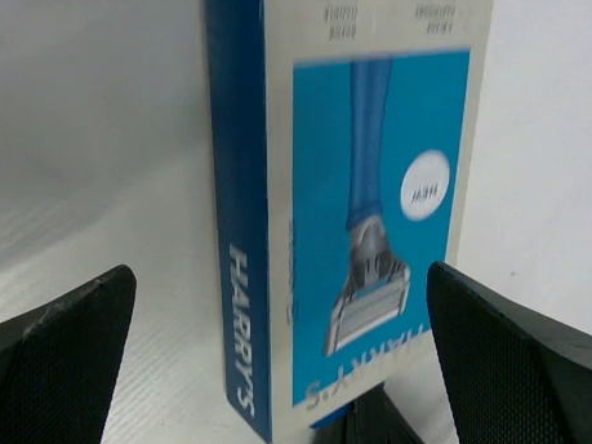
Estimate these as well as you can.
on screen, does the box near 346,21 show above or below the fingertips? above
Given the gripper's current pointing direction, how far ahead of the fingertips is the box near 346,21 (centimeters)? 6.5 cm
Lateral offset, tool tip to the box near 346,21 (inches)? 0.9 in right
